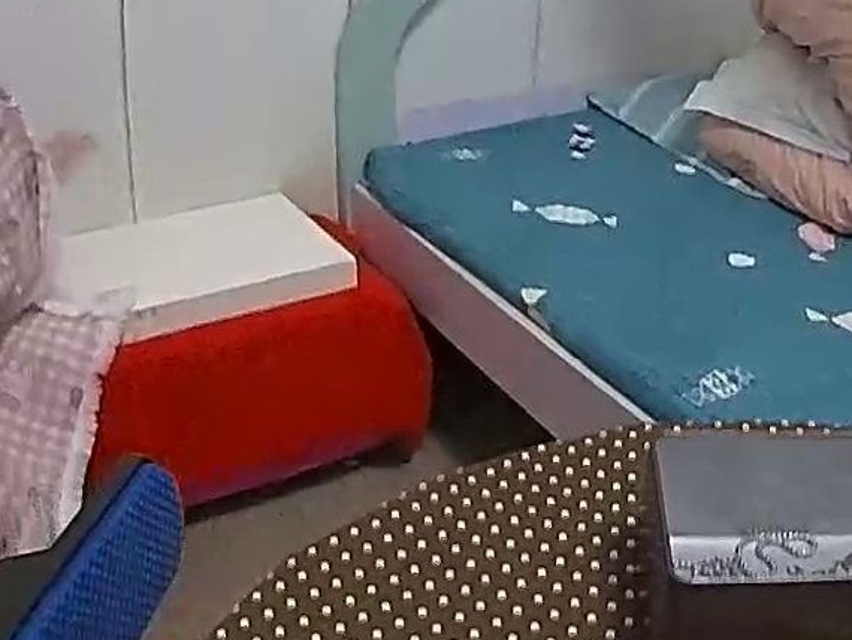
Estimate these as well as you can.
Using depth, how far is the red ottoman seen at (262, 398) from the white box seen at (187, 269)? 0.222 m
